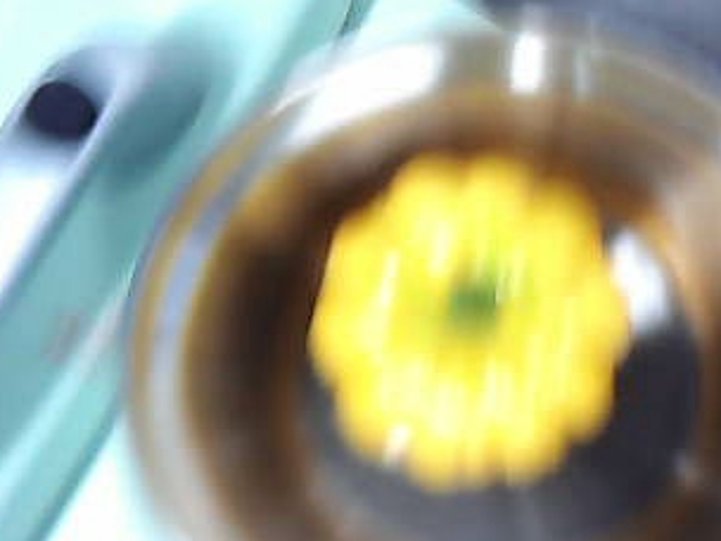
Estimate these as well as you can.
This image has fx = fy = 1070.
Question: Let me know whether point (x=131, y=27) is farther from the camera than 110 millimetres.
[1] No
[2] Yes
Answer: [2] Yes

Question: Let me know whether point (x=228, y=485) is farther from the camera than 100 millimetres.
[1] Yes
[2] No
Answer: [1] Yes

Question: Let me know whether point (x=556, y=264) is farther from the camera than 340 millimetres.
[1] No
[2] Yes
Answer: [1] No

